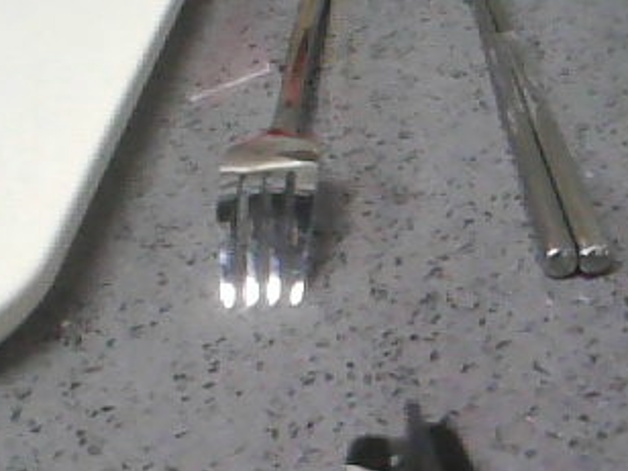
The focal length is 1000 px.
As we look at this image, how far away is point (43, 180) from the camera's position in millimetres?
266

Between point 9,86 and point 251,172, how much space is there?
11.4 centimetres

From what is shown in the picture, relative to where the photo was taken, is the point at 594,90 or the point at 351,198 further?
the point at 594,90

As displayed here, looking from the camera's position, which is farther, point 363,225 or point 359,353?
point 363,225

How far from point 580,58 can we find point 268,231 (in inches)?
4.71

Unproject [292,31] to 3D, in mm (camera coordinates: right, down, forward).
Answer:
(-7, -66, 327)

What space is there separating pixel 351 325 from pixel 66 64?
0.160 meters

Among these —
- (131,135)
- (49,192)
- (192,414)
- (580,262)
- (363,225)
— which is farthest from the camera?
(131,135)

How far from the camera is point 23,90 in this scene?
1.016 ft

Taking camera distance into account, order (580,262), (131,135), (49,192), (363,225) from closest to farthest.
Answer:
(580,262), (363,225), (49,192), (131,135)

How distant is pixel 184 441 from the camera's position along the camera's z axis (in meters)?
0.187

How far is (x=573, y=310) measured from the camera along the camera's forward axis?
0.202 m

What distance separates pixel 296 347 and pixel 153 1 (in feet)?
0.628

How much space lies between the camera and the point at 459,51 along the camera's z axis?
30.3cm

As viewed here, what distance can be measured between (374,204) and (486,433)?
0.079 m

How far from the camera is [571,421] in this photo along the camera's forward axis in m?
0.178

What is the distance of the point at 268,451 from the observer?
182mm

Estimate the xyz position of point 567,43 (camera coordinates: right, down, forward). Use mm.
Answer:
(77, -58, 300)

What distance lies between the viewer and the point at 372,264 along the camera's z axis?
223 mm

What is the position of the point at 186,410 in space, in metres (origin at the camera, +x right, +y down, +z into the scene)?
(-0.024, 0.033, 0.193)

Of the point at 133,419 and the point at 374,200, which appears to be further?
the point at 374,200

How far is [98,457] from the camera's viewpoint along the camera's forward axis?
0.187 meters

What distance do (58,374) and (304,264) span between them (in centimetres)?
5.6
